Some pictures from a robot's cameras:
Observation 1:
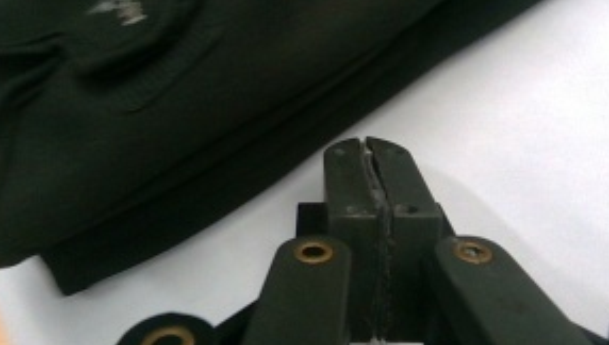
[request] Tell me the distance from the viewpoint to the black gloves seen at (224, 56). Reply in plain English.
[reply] Maybe 11.4 cm.
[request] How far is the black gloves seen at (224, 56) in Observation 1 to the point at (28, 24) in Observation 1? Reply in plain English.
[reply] Best guess: 5.7 cm.
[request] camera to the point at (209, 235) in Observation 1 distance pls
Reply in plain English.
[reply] Depth: 12.1 cm.
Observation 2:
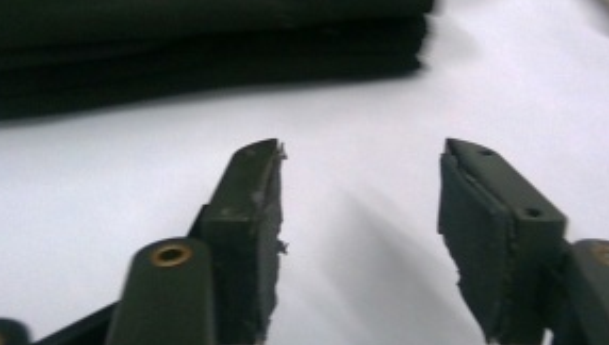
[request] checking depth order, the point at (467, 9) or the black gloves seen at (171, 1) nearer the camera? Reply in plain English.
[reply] That's the black gloves seen at (171, 1).
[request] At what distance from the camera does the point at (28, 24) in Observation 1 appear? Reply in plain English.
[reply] 12.5 cm or so.
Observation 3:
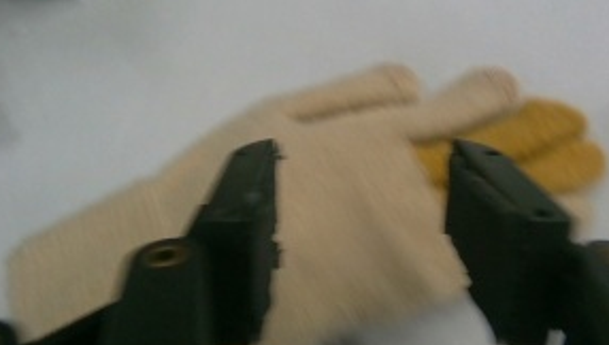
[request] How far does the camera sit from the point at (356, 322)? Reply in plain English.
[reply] Approximately 14.5 cm.
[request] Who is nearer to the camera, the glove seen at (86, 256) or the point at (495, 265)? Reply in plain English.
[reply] The point at (495, 265), I think.
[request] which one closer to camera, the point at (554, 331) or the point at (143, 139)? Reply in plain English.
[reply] the point at (554, 331)
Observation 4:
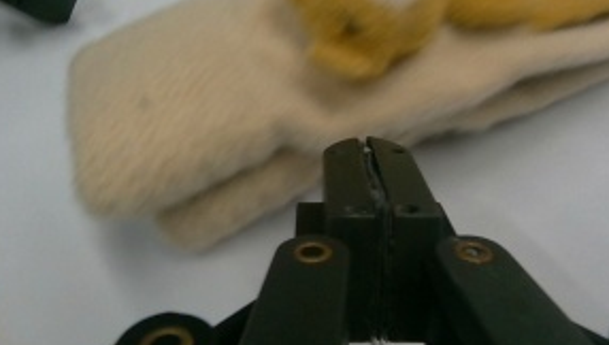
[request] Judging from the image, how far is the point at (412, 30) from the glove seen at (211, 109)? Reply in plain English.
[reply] Approximately 5.7 cm.
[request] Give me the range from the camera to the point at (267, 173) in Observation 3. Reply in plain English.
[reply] The camera is 9.0 cm from the point at (267, 173) in Observation 3.
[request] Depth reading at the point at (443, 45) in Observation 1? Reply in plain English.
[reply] I'd estimate 13.2 cm.
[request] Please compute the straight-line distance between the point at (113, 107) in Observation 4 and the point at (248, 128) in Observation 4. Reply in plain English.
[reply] Just about 3.9 cm.
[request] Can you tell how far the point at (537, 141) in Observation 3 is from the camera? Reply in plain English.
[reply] Somewhere near 16.6 cm.
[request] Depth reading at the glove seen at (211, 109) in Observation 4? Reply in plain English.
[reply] Roughly 12.6 cm.
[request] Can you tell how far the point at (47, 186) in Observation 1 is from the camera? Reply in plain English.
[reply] I'd estimate 10.6 cm.
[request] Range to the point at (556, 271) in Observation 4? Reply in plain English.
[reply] Somewhere near 12.7 cm.
